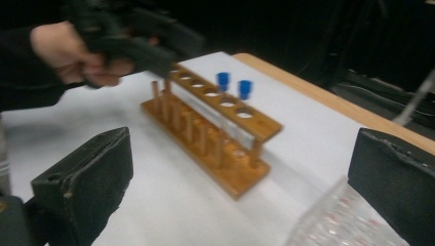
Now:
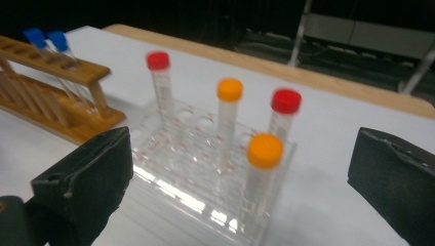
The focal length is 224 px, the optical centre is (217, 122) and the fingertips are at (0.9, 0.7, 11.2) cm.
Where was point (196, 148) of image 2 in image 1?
out of view
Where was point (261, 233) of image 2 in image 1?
out of view
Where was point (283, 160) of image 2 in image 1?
out of view
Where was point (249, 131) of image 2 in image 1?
out of view
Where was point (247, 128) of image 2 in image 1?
out of view
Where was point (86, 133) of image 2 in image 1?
[236, 181]
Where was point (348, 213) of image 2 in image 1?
out of view
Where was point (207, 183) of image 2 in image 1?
out of view
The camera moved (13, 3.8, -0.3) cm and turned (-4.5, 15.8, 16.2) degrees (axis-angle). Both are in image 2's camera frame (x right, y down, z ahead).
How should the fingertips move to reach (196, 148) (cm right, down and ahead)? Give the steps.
Same point in image 1: out of view, so can't triangulate
Depth by eye ≈ 19.8 cm
Right of the camera = (x - centre x) × depth / focal length = (196 - 217) × 19.8 / 224 = -1.9 cm
Down from the camera = (y - centre y) × depth / focal length = (148 - 122) × 19.8 / 224 = 2.3 cm
Offset = (right, down, depth) - fingertips = (-1.9, 2.3, 19.8) - (0.9, 0.7, 11.2) = (-2.8, 1.6, 8.6) cm
Between the fingers? no
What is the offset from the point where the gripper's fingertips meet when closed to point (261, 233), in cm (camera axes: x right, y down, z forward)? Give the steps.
Same point in image 1: out of view, so can't triangulate
Depth by eye ≈ 18.2 cm
Right of the camera = (x - centre x) × depth / focal length = (261 - 217) × 18.2 / 224 = 3.6 cm
Down from the camera = (y - centre y) × depth / focal length = (233 - 122) × 18.2 / 224 = 9.0 cm
Offset = (right, down, depth) - fingertips = (3.6, 9.0, 18.2) - (0.9, 0.7, 11.2) = (2.7, 8.3, 7.0) cm
Between the fingers? no
